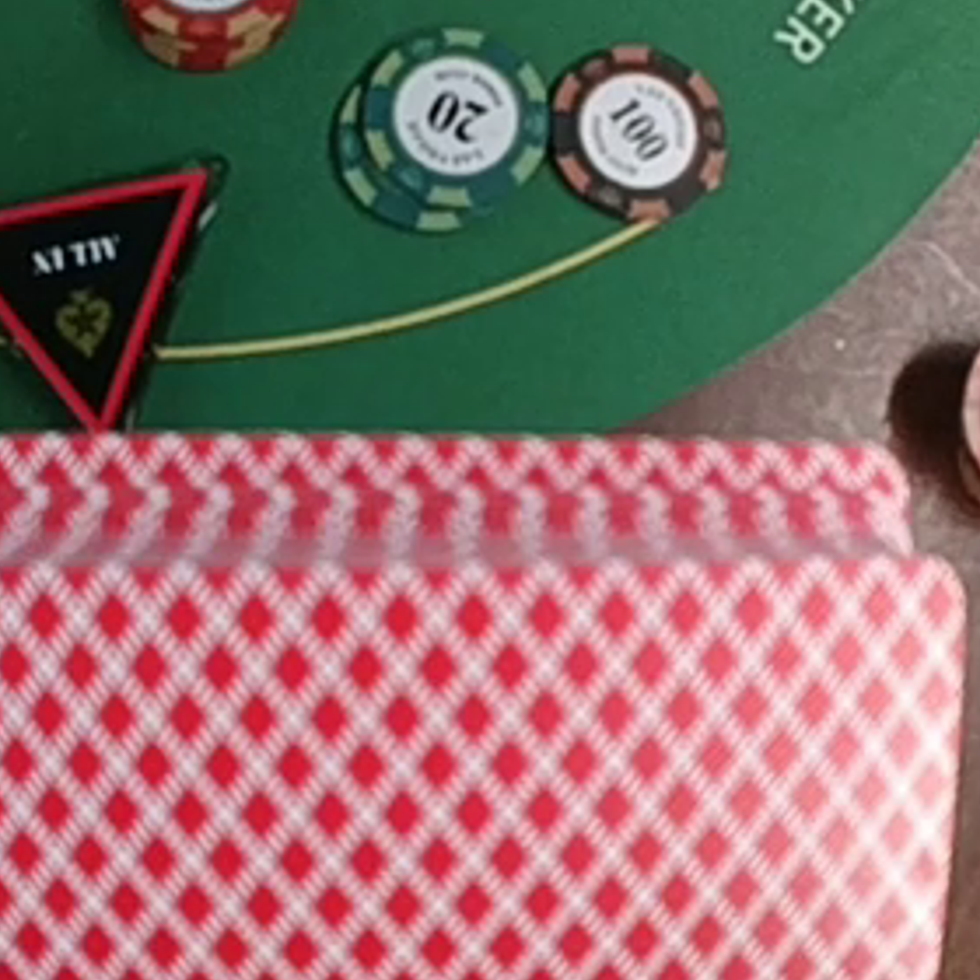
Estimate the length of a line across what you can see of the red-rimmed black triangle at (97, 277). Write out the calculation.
Actual size ≈ 4.8 cm
Endpoints: (77, 194), (131, 412)
Apparent size = √((131 - 77)² + (412 - 194)²) = 225 px
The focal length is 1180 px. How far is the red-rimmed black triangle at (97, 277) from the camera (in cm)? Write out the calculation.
Distance from the camera = focal length · actual size / apparent size = 1180 · 4.8 / 225 = 25.2 cm
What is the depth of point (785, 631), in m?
0.062
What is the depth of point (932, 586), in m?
0.063
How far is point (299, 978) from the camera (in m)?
0.062
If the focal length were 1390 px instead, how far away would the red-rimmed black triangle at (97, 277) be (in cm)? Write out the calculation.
Distance from the camera = focal length · actual size / apparent size = 1390 · 4.8 / 225 = 29.7 cm
